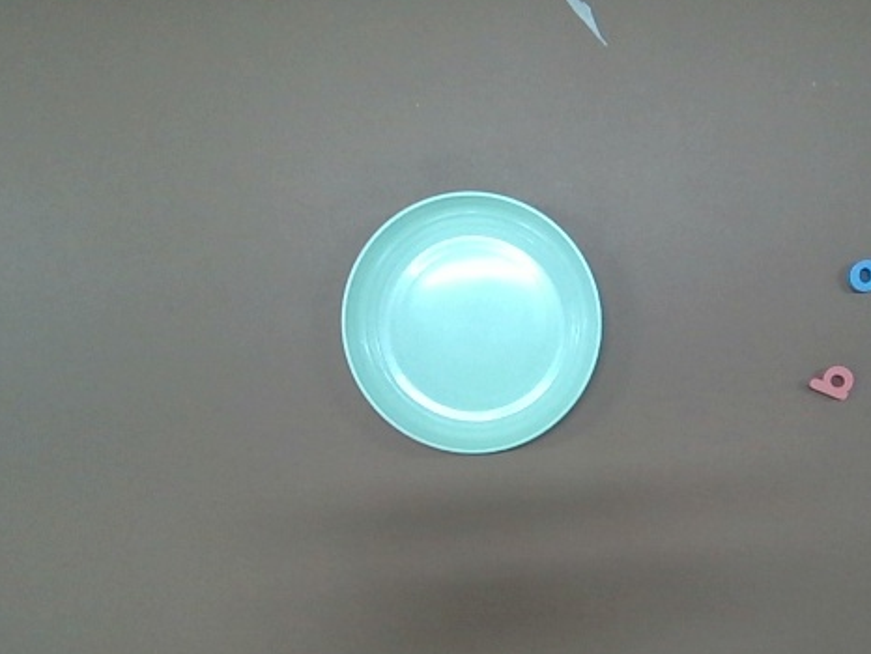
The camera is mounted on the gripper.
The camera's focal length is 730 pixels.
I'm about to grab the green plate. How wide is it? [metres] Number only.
0.197
